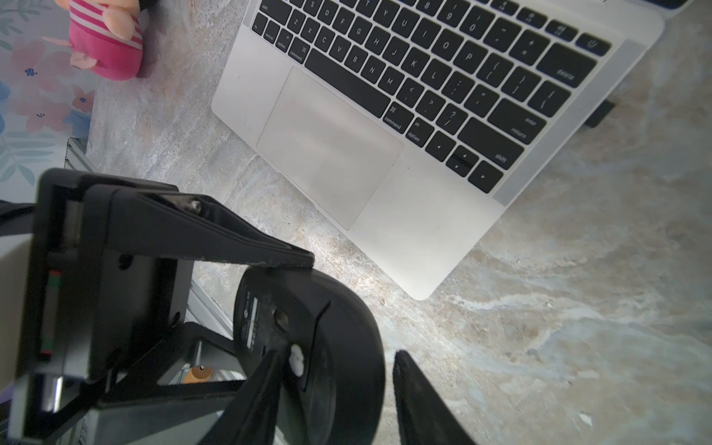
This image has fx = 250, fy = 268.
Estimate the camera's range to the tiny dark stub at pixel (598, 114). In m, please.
0.160 m.
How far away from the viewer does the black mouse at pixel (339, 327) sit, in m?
0.084 m.
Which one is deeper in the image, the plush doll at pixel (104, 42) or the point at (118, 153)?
The point at (118, 153).
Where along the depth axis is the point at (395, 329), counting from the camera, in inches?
9.1 in.
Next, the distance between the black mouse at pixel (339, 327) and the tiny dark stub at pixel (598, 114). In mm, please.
208 mm.
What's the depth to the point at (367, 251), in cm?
23.1 cm.
